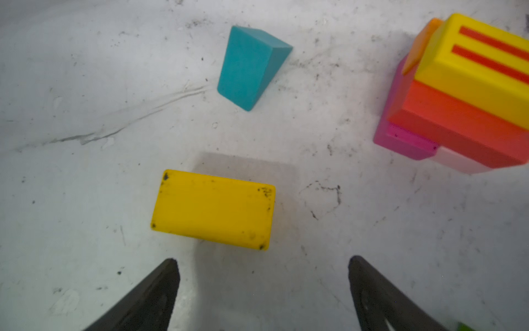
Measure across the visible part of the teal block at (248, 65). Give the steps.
True span ≈ 3.3 cm
Edge pixels: (226, 51), (271, 80)
Span in pixels = √((271 − 226)² + (80 − 51)²) = 54 px
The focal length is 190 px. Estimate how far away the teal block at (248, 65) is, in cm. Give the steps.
Distance from the camera = focal length × true span ÷ span in pixels = 190 × 3.3 ÷ 54 = 11.6 cm
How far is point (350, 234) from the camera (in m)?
0.111
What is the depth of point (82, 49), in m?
0.149
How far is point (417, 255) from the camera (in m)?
0.107
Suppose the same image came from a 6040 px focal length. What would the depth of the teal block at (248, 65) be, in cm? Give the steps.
Distance from the camera = focal length × true span ÷ span in pixels = 6040 × 3.3 ÷ 54 = 369.1 cm
